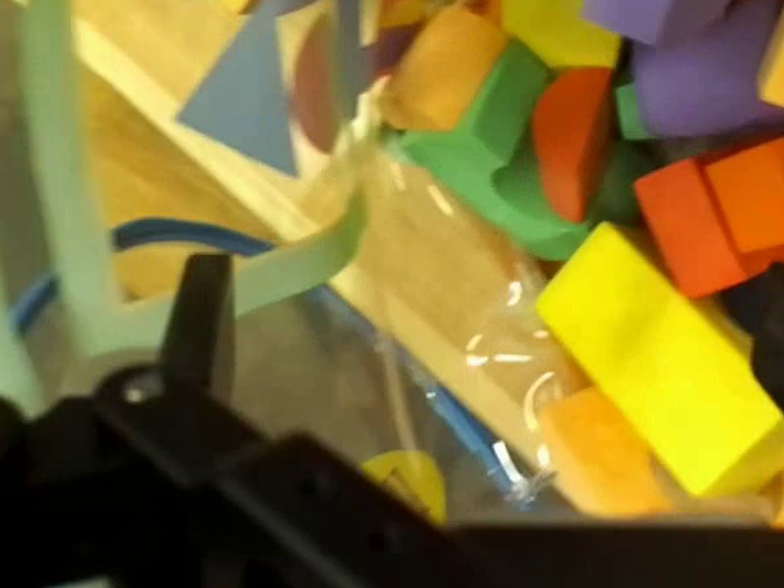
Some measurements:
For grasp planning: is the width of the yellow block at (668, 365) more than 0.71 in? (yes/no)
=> Yes
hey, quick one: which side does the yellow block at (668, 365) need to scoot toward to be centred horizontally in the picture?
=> Left
